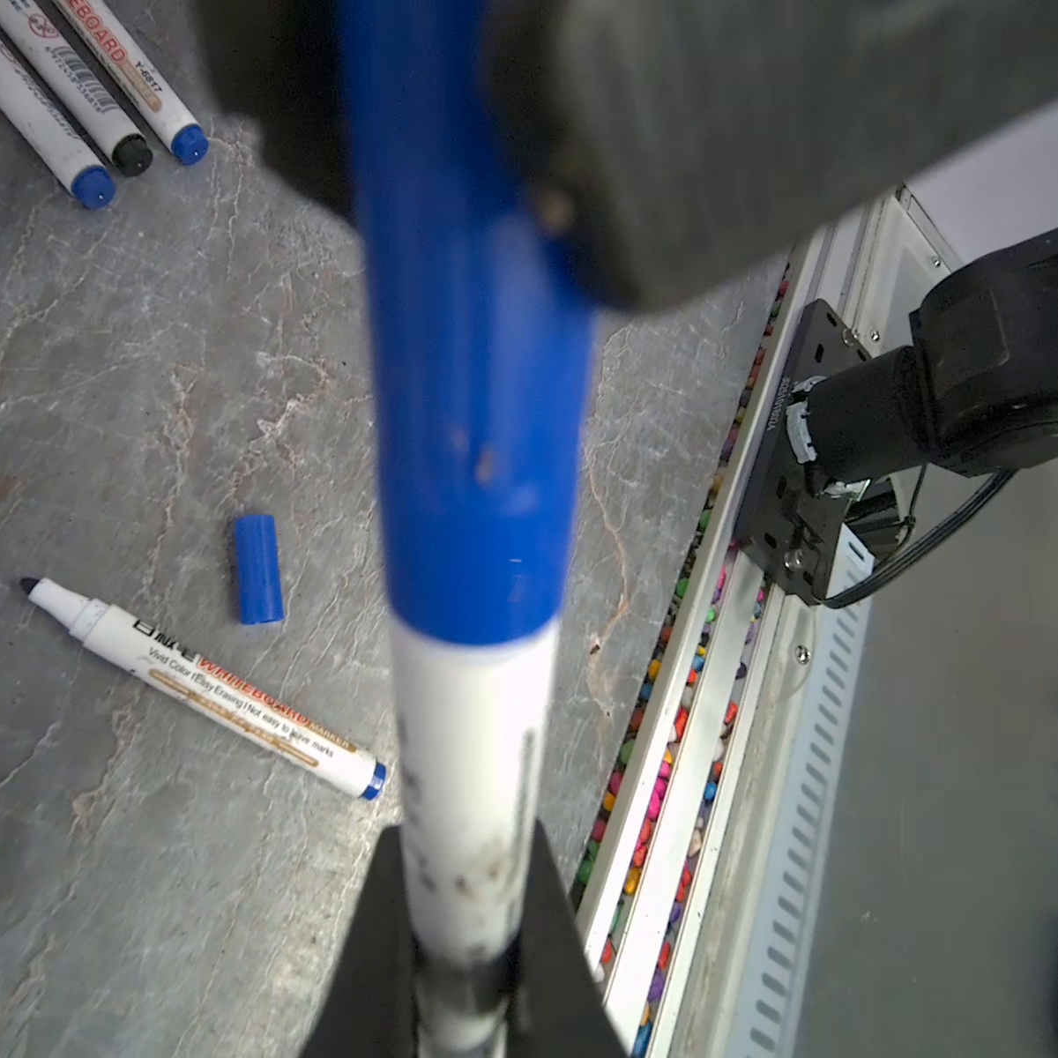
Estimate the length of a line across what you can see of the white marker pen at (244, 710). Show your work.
Actual span: about 12.6 cm
Endpoints: (21, 580), (380, 790)
Span in the image = sqrt((380 - 21)^2 + (790 - 580)^2) = 416 px
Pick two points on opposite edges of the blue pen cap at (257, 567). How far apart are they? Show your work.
Actual span: about 3.4 cm
Endpoints: (253, 515), (263, 623)
Span in the image = sqrt((263 - 253)^2 + (623 - 515)^2) = 108 px
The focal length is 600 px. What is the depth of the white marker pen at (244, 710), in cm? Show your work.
Distance from the camera = focal length * actual span / span in the image = 600 * 12.6 / 416 = 18.2 cm
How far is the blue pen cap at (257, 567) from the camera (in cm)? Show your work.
Distance from the camera = focal length * actual span / span in the image = 600 * 3.4 / 108 = 18.9 cm
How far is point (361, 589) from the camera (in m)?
0.225
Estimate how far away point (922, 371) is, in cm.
30.5
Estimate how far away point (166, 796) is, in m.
0.184
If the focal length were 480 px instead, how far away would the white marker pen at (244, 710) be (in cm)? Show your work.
Distance from the camera = focal length * actual span / span in the image = 480 * 12.6 / 416 = 14.5 cm
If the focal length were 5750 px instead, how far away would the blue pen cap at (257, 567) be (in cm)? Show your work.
Distance from the camera = focal length * actual span / span in the image = 5750 * 3.4 / 108 = 181.0 cm
